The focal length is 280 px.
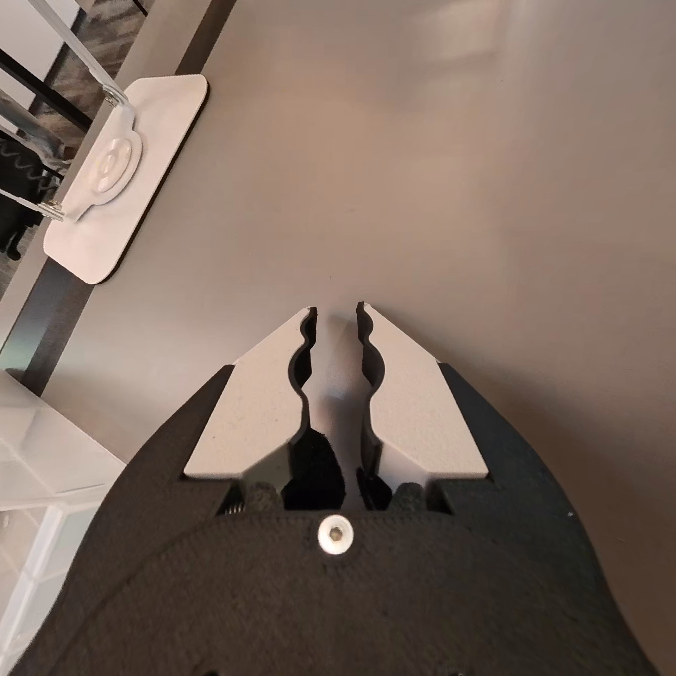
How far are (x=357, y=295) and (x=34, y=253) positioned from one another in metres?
0.422

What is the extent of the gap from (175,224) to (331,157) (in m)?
0.145

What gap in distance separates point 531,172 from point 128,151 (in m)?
0.350

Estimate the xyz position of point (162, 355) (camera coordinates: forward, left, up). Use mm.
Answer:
(208, 129, -13)

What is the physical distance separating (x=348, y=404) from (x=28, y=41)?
4916 millimetres

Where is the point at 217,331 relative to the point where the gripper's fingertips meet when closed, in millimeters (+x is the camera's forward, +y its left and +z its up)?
(41, 82, -11)

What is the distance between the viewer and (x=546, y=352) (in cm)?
11.7

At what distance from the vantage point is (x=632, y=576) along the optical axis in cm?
9.3

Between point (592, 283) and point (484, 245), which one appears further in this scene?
point (484, 245)

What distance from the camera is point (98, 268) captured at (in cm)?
26.4

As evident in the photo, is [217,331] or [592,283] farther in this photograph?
[217,331]

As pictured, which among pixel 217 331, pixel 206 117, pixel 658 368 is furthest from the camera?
pixel 206 117

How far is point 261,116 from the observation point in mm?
228

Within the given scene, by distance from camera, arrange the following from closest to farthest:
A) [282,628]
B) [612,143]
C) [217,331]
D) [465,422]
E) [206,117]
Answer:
[282,628] < [465,422] < [612,143] < [217,331] < [206,117]

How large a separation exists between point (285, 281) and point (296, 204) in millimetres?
56

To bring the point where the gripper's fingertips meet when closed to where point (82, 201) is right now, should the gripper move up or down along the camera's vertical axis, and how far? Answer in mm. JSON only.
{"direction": "up", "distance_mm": 129}

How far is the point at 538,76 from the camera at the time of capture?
14.6 cm

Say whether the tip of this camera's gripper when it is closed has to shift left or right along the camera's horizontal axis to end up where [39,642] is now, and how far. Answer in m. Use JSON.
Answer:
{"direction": "left", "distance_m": 0.044}

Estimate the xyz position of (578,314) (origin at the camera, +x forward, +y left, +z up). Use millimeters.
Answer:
(116, -99, 10)

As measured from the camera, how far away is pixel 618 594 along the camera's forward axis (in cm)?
9.3

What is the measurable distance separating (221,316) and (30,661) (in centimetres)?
17.0

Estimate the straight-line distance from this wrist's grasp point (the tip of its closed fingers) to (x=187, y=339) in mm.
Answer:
119

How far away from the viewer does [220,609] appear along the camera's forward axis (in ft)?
0.135

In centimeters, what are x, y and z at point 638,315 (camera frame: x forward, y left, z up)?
(10.9, -11.5, 0.9)

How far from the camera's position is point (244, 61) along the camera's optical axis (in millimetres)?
256

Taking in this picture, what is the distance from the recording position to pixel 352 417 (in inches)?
5.60

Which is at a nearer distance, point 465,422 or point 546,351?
point 465,422
